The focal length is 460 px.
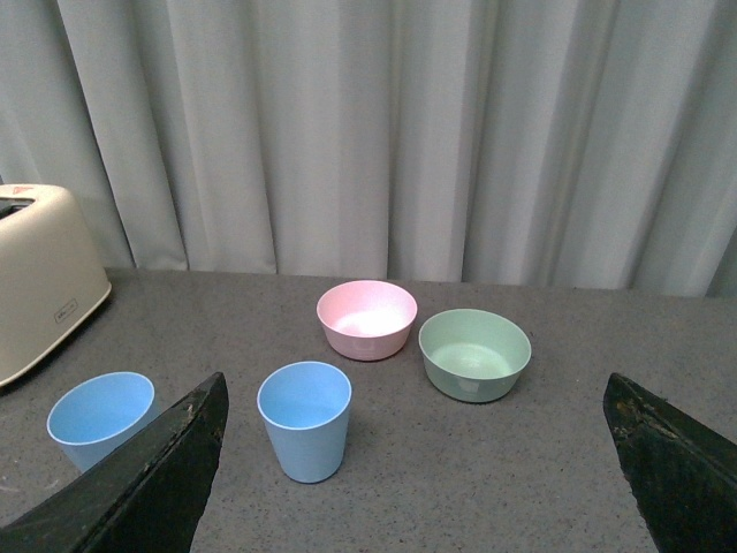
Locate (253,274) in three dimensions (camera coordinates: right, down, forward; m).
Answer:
(-0.177, -0.011, 0.705)

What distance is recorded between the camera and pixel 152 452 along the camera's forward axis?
0.07 metres

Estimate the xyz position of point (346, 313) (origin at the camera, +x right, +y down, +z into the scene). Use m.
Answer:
(-0.030, 0.041, 0.592)

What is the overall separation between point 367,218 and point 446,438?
32.5 cm

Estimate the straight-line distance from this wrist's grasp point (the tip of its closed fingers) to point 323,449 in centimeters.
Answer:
29.1

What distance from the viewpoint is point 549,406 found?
0.47 m

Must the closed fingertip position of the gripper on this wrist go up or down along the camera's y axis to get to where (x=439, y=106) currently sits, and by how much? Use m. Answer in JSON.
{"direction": "up", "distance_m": 0.240}

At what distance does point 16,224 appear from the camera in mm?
485

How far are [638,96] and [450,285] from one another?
1.113 ft

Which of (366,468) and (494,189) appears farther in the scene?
(494,189)

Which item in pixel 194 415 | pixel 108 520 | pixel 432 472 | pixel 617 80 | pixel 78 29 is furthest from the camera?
pixel 617 80

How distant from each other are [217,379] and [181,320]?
0.55 meters

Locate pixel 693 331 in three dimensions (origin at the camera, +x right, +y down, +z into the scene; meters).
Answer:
(0.415, 0.063, 0.581)

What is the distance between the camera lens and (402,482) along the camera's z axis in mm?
394

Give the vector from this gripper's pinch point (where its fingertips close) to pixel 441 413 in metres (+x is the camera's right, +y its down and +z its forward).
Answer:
(0.065, 0.110, 0.362)

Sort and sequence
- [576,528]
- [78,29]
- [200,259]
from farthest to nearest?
[200,259], [78,29], [576,528]

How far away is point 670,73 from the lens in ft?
1.76

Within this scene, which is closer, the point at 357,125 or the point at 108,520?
the point at 108,520

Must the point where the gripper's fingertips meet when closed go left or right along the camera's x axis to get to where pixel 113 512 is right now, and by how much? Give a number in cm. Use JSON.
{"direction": "left", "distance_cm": 4.3}

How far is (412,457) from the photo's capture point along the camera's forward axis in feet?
1.36

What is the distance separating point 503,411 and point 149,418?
32.7cm

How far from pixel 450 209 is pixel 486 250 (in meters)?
0.11

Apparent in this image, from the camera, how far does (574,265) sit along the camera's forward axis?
0.71m

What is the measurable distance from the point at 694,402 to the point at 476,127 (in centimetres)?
40.1

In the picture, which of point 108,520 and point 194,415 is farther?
point 194,415

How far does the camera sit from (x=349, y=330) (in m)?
0.58

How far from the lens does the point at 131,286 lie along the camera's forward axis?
0.68 metres
